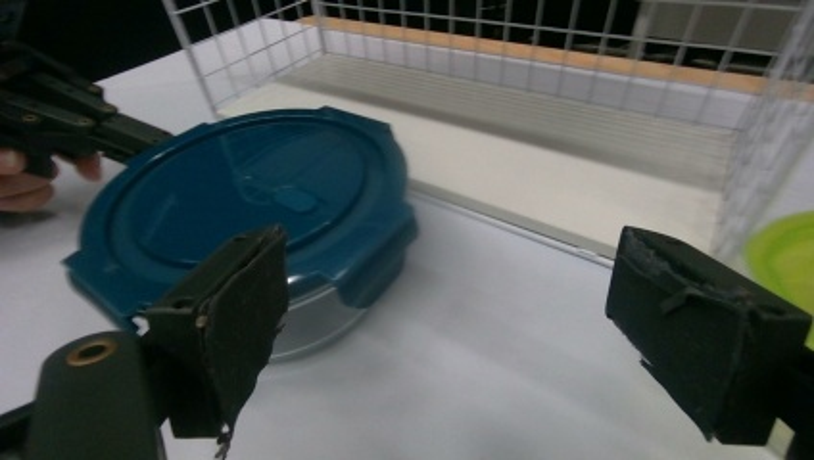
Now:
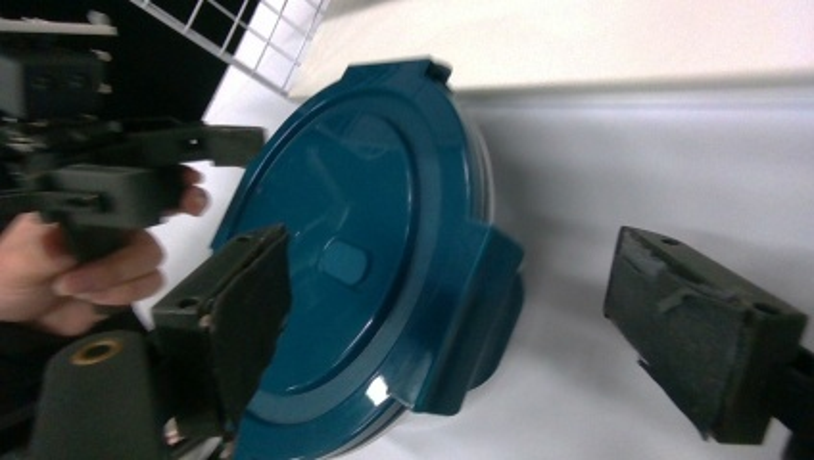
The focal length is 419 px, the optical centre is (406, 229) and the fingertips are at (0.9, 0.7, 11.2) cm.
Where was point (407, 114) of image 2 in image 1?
[365, 143]
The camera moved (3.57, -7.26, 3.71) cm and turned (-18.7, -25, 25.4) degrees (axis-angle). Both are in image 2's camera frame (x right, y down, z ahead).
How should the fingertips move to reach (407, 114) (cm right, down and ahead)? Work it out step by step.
Match in image 1: (365, 143)
Lens distortion: small
Without the rotation = (365, 143) rotated by (18.7, 25, -25.4) degrees = (481, -31)
Shift in y = -31 - 114 = -145 px
Pixels from centre = -31 - 229 = -260 px
Depth = (focal length × move down - pixels from centre × move ahead) / shift = (419 × (-7.26) - (-260) × 3.71) / (-145) = (-3041.94 - (-964.6)) / (-145) = -2077.34 / (-145) = 14.3 cm
Right of the camera = (x - centre x) × depth / focal length = (407 - 406) × 14.3 / 419 = 0.0 cm
Down from the camera = (y - centre y) × depth / focal length = (114 - 229) × 14.3 / 419 = -3.9 cm
From the fingertips = (right, down, depth) - fingertips = (0.0, -3.9, 14.3) - (0.9, 0.7, 11.2) = (-0.9, -4.6, 3.1) cm
If I closed now, would that point be between the fingertips? no
